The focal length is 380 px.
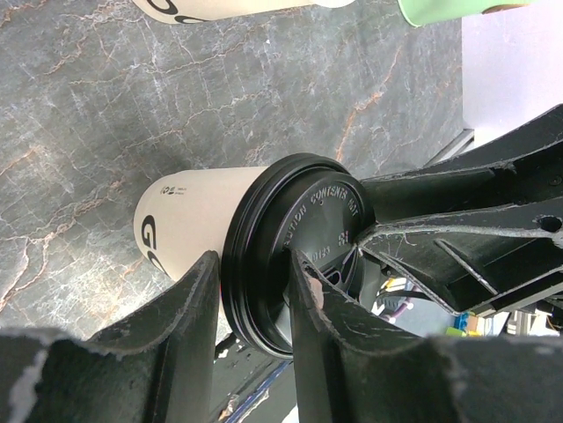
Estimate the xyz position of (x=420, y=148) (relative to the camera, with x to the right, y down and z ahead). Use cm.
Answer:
(17.9, -8.1, 50.2)

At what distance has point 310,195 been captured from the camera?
0.147m

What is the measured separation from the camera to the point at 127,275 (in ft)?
0.723

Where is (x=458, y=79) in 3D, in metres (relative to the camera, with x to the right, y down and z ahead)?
(0.257, -0.191, 0.567)

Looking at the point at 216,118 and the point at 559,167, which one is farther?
the point at 216,118

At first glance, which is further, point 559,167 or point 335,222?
point 559,167

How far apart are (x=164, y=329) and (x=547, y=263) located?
183 millimetres

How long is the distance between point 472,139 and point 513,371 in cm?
69.0

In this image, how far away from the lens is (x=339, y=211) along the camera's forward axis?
163 mm

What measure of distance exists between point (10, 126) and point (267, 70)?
17.5cm

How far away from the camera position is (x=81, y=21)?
183 mm

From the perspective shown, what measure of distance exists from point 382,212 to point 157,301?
14.0cm

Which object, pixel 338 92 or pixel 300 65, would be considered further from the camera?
pixel 338 92

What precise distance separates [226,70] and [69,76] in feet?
0.335

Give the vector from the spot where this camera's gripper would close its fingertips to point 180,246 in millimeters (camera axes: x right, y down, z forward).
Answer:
(-34, -4, 19)

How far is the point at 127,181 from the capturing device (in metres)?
0.212

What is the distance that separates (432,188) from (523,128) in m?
0.057

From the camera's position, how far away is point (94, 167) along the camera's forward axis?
197mm

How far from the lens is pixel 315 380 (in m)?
0.077

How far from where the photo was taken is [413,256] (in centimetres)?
18.7

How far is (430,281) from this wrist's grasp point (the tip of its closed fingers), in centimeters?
10.4

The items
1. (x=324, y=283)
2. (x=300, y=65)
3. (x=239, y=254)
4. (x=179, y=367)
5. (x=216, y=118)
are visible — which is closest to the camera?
(x=179, y=367)

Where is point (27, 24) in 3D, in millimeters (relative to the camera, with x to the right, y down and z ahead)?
(-116, -86, 166)

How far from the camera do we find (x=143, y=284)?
0.229 m

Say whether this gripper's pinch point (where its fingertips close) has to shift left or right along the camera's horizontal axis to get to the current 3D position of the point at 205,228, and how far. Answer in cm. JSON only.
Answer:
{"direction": "left", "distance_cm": 2.0}

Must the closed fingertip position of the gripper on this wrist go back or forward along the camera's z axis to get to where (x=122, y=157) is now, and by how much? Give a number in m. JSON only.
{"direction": "forward", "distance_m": 0.059}

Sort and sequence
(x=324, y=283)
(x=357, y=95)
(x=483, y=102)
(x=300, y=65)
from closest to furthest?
(x=324, y=283), (x=300, y=65), (x=357, y=95), (x=483, y=102)
